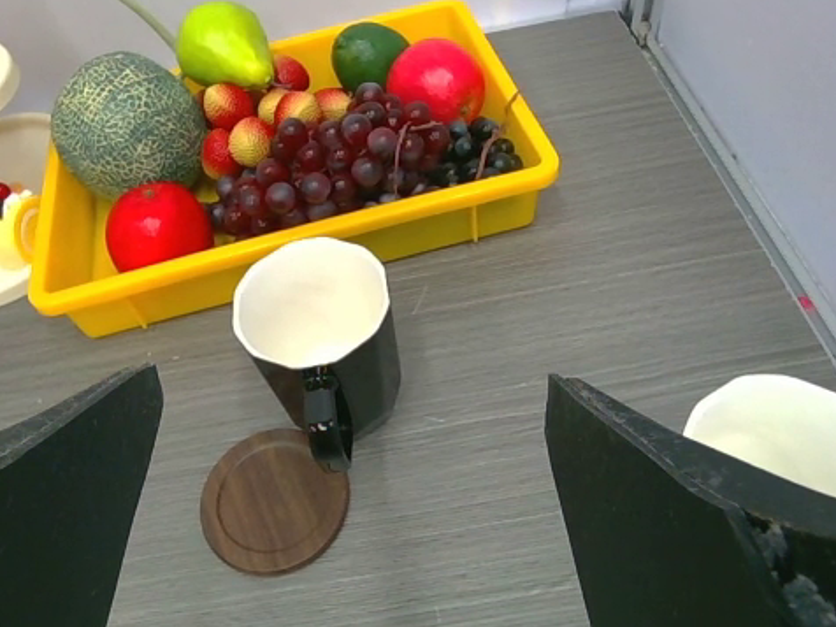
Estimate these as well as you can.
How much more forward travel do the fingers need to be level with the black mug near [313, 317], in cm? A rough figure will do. Roughly 15 cm
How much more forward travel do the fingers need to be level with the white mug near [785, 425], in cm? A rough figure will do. Roughly 7 cm
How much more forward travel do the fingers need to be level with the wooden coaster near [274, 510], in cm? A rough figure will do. Roughly 8 cm
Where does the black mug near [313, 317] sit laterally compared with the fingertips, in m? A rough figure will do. Left 0.02 m
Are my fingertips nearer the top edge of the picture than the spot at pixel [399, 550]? Yes
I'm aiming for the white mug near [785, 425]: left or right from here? Right
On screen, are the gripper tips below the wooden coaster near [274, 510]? No
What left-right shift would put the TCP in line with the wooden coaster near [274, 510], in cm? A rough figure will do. Left 5 cm
